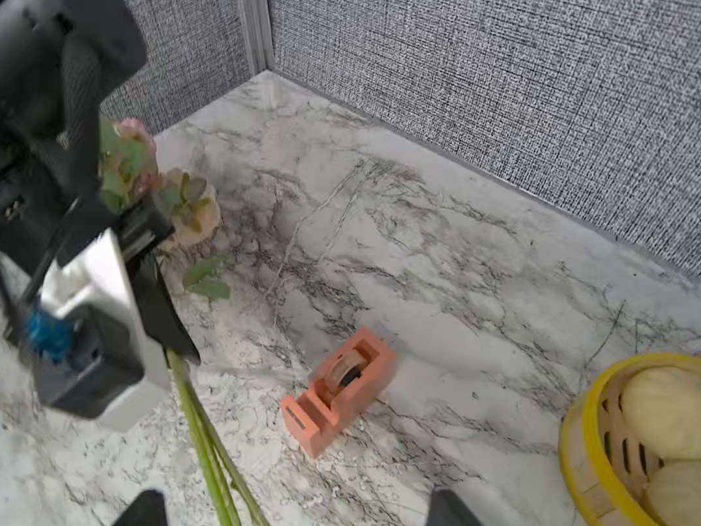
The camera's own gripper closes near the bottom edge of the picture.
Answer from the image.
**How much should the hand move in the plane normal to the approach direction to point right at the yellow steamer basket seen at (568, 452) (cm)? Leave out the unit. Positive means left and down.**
-24.0, 22.3

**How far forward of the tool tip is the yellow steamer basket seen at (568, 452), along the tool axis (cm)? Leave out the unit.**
22.2

